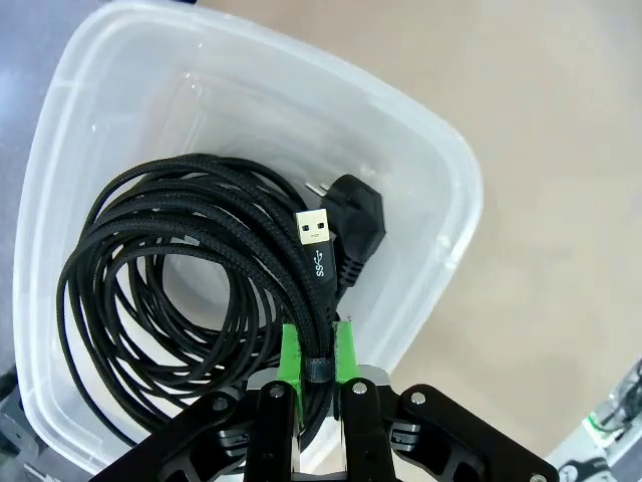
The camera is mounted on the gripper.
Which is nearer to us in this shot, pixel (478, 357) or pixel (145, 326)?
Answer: Pixel (145, 326) is closest.
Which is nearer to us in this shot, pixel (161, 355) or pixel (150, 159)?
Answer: Pixel (150, 159) is closest.
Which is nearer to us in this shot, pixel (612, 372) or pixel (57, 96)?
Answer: Pixel (57, 96) is closest.
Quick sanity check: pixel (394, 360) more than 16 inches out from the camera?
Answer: Nope.
